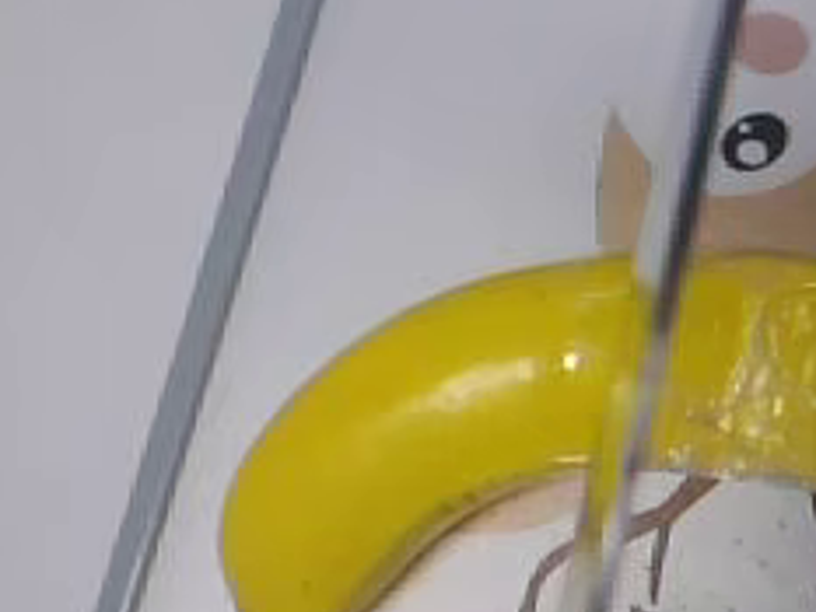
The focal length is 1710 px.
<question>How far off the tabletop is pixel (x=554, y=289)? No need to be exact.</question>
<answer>It's 0.04 m up.</answer>
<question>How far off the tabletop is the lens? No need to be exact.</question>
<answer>The camera is at 0.29 m.</answer>
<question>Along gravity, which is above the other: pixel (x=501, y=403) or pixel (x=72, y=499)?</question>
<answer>Pixel (x=501, y=403) is higher.</answer>
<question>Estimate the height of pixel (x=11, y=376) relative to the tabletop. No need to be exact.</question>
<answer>It's 0.00 m up.</answer>
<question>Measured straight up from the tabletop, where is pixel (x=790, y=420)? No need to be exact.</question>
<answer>Its height is 0.03 m.</answer>
